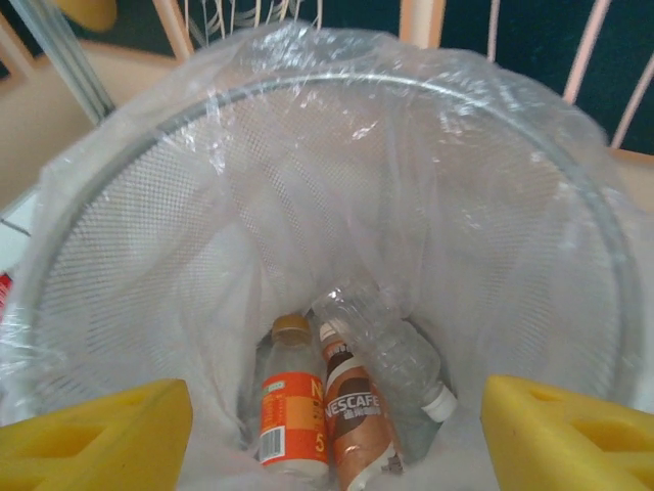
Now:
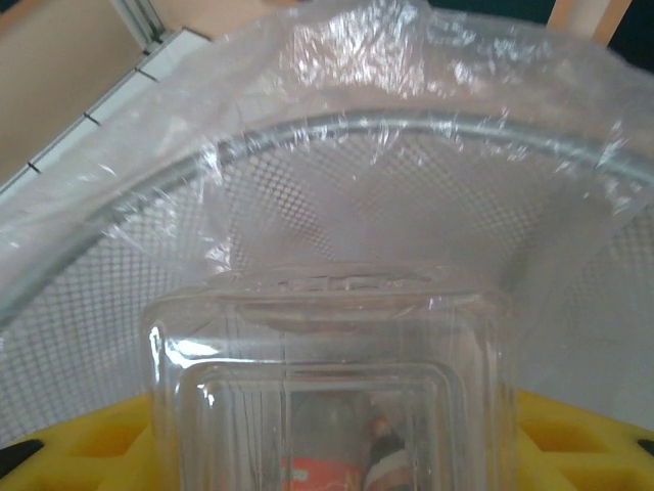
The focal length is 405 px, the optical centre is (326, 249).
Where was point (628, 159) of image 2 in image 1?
[405, 75]
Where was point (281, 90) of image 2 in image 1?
[246, 68]
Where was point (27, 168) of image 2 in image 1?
out of view
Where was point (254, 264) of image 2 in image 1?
[237, 173]
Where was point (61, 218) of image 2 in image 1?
[138, 132]
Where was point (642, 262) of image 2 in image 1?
[426, 123]
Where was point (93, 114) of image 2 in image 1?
hidden
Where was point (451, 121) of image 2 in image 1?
[327, 73]
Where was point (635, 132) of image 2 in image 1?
[405, 65]
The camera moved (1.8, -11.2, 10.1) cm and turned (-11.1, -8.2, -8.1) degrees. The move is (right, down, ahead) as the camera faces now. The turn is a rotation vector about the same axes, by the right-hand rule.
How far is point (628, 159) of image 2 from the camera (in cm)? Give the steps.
Match in image 1: (405, 75)
Lens distortion: small
Corrected for the turn = (405, 75) rotated by (11.1, 8.2, 8.1) degrees = (514, -19)
Parallax in y = -19 - 159 = -178 px
Pixels from centre = -19 - 249 = -268 px
Depth = (focal length · move down - pixels from centre · move ahead) / parallax = (405 · (-11.2) - (-268) · 10.1) / (-178) = (-4536 - (-2706.8)) / (-178) = -1829.2 / (-178) = 10.3 cm
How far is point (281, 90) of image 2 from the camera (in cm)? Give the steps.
Match in image 1: (246, 68)
Lens distortion: small
Corrected for the turn = (246, 68) rotated by (11.1, 8.2, 8.1) degrees = (334, -39)
Parallax in y = -39 - 90 = -129 px
Pixels from centre = -39 - 249 = -288 px
Depth = (focal length · move down - pixels from centre · move ahead) / parallax = (405 · (-11.2) - (-288) · 10.1) / (-129) = (-4536 - (-2908.8)) / (-129) = -1627.2 / (-129) = 12.6 cm
